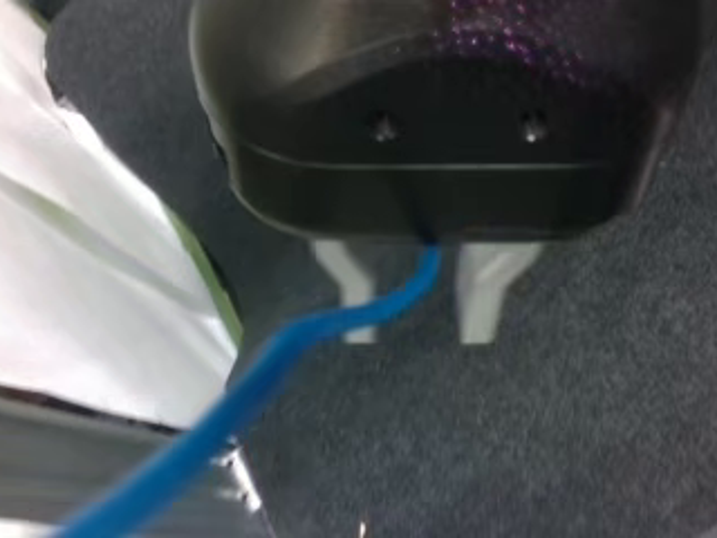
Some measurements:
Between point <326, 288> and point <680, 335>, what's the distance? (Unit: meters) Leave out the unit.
0.318
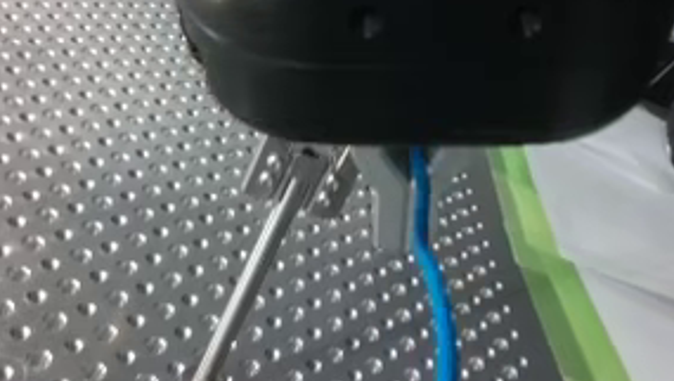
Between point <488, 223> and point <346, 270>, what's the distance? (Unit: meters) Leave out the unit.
0.144
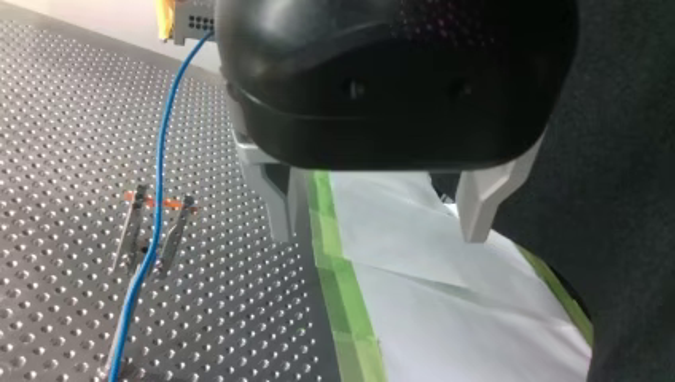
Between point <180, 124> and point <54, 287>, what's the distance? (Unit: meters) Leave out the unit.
0.341
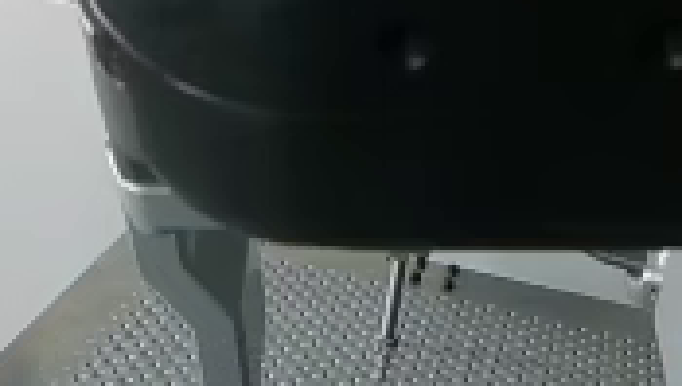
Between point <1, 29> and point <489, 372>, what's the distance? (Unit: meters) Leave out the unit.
1.024
